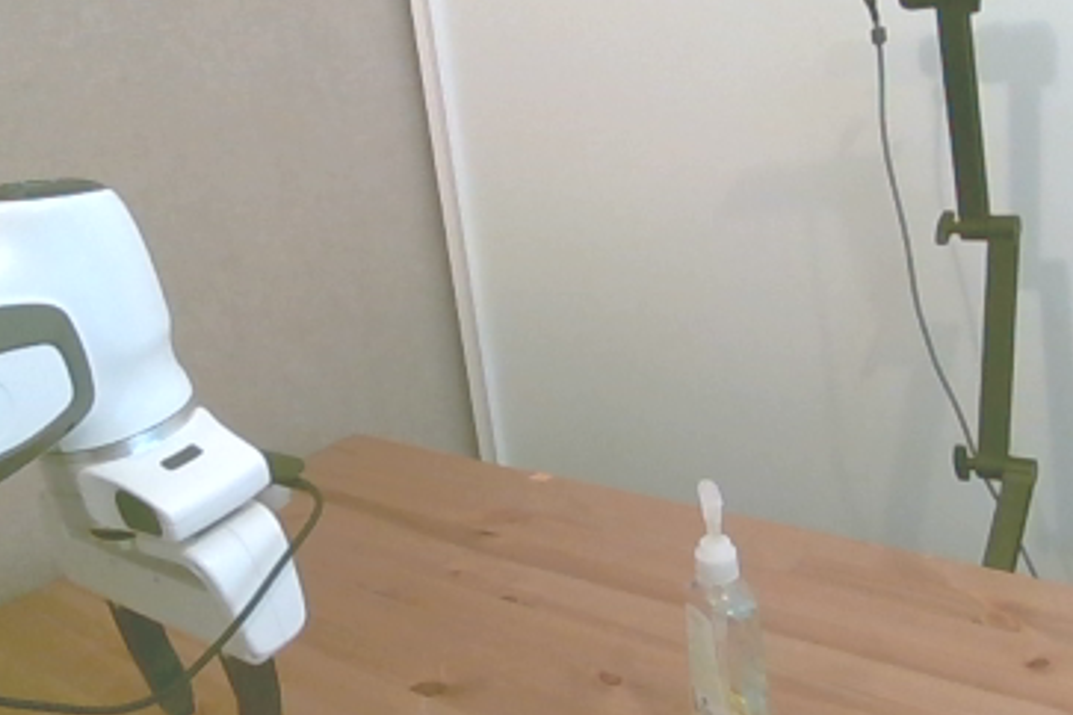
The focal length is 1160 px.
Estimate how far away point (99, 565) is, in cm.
68.0
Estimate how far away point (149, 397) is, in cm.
60.0
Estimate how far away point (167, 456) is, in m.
0.600
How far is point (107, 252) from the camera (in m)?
0.576
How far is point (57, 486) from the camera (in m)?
0.607
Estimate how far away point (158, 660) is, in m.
0.710
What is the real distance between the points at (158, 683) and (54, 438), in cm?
23.5
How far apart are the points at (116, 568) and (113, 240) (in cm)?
20.5
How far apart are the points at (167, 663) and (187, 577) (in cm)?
13.4
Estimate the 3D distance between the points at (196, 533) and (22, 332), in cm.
13.0
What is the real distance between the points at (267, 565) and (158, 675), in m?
0.174
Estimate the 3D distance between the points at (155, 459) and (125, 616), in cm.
15.9
